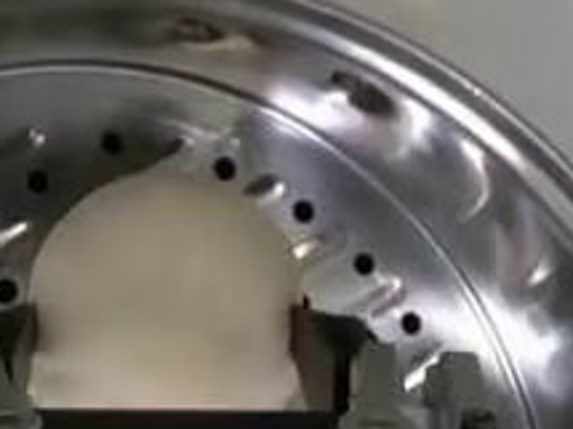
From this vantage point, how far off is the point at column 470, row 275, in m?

It's about 0.257 meters away.

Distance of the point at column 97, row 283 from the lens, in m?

About 0.228 meters from the camera.

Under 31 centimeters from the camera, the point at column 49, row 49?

Yep.

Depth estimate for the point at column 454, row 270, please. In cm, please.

The camera is 26.0 centimeters from the point at column 454, row 270.

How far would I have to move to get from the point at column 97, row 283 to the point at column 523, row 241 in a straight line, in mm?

It's about 108 millimeters.

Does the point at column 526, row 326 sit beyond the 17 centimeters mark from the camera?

Yep.

